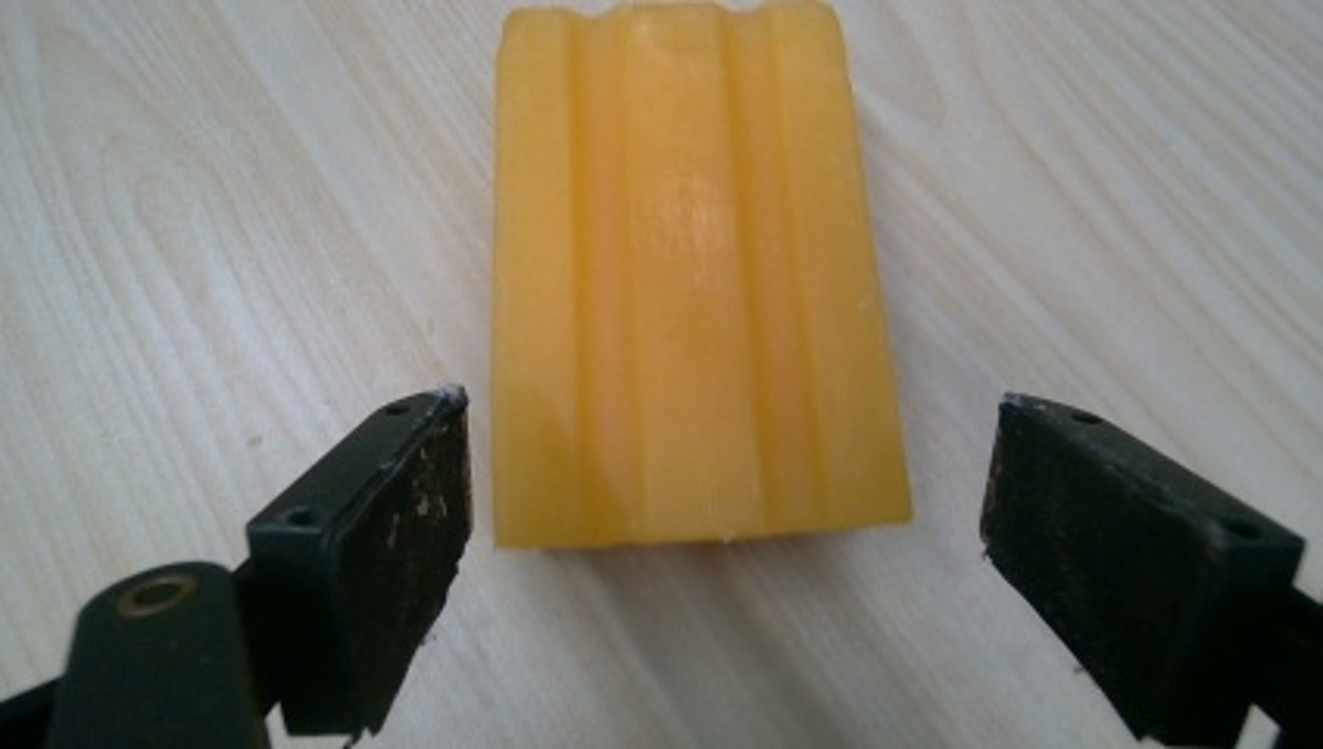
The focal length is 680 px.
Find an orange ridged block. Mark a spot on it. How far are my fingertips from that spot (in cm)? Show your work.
Where the fingertips would meet: at (714, 413), depth ≈ 11.2 cm
Orange ridged block: at (697, 273), depth ≈ 12.6 cm
Forward = object depth - fingertip depth = 12.6 - 11.2 = 1.4 cm
Right of the fingertips ≈ -0.2 cm
Down from the fingertips ≈ -2.5 cm
Total distance = √(forward² + right² + down²) = √(1.4² + (-0.2)² + (-2.5)²) = 2.9 cm
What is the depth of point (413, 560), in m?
0.08
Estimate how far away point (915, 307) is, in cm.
16.1
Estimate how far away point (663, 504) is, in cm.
11.9
